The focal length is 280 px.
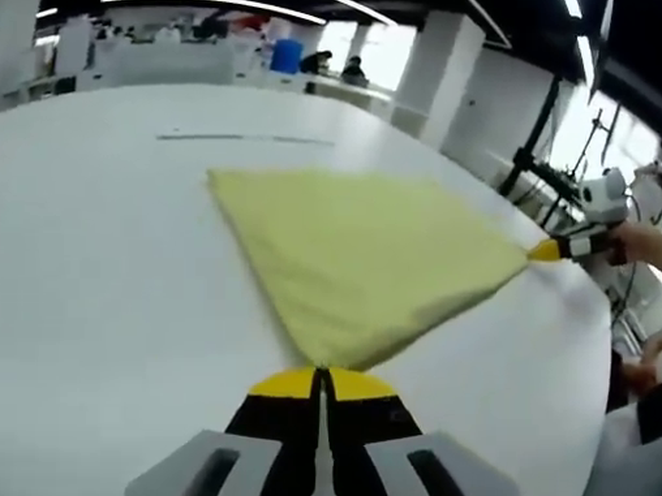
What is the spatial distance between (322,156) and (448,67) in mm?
4347

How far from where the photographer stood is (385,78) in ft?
15.675

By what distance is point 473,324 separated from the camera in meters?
0.200

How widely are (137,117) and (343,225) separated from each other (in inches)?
16.96

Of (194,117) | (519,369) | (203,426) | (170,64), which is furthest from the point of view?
(170,64)

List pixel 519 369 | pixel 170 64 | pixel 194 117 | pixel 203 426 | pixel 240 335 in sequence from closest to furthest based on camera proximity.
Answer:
pixel 203 426 < pixel 240 335 < pixel 519 369 < pixel 194 117 < pixel 170 64

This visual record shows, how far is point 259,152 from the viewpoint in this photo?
34.7 centimetres

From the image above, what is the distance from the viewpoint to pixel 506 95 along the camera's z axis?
3.510 metres

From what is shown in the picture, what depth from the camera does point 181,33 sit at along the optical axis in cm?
377.4

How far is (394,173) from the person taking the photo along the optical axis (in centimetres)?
43.7

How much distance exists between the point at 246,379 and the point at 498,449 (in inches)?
6.24

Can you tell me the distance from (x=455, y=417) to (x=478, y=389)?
0.105ft

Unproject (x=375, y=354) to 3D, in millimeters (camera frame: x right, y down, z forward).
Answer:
(27, 62, 152)

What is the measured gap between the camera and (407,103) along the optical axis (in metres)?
4.081

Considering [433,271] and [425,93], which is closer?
[433,271]

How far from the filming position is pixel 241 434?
0.210 feet

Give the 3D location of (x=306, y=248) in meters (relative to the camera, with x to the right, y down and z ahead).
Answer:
(-0.018, 0.000, 0.209)

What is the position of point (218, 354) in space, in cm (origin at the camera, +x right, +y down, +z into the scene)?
(-5.7, 5.4, 12.5)

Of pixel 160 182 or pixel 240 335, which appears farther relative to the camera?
pixel 160 182

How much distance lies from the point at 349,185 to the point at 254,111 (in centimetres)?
35.6

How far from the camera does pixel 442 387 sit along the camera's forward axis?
0.480ft

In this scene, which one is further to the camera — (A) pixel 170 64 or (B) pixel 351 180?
(A) pixel 170 64

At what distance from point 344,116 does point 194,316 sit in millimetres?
774
